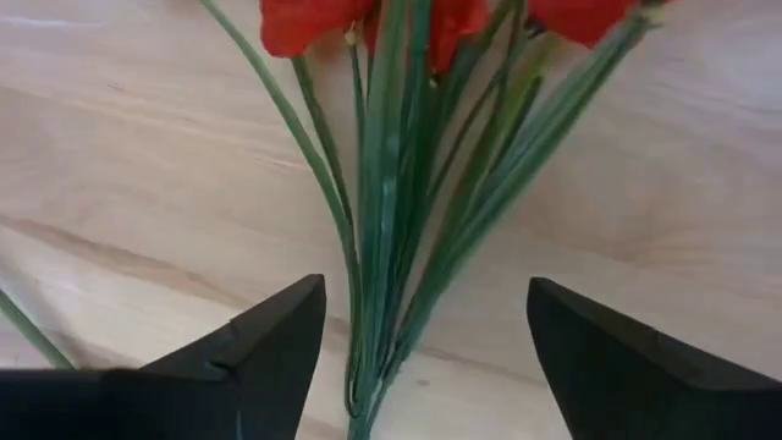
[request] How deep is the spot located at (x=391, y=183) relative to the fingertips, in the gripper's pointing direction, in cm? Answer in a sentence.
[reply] Along the gripper's pointing direction, the spot located at (x=391, y=183) lies ahead of the fingertips by 1.0 cm.
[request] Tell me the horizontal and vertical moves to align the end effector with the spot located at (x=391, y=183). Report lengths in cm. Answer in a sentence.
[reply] Before approaching the spot located at (x=391, y=183), the arm must first move 1.1 cm to the left and 2.7 cm up.
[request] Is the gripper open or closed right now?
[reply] It is open.
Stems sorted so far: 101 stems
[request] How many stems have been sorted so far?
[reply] So far, 101 stems have been sorted.
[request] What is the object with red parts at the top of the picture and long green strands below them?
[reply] It looks like a bunch of red flowers with green stems.
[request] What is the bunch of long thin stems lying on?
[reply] The stems are lying on a pale surface with a wood grain look.
